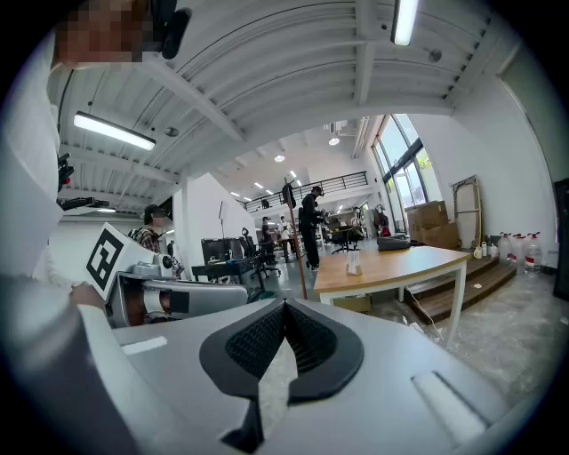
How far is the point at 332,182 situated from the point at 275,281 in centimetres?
591.2

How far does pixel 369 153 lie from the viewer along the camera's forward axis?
5255 millimetres

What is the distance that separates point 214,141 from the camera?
1960mm

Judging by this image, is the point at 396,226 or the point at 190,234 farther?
the point at 396,226

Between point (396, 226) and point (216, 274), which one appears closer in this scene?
point (216, 274)

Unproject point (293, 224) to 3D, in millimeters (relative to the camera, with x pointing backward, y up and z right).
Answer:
(-1463, 61, 113)

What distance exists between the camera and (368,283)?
1.956ft

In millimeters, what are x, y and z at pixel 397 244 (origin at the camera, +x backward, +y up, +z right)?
(-1047, -141, 1084)

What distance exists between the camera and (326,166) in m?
6.58

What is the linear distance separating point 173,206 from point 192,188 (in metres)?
0.86

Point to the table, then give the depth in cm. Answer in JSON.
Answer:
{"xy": [404, 262], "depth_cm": 69.3}

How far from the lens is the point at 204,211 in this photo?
9.700 feet

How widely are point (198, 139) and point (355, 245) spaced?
4022mm

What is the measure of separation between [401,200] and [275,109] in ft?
17.28

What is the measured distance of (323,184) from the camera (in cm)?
660.2

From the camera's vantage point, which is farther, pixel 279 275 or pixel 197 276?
pixel 279 275

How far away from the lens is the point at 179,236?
2.71 meters

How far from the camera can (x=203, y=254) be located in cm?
261.0
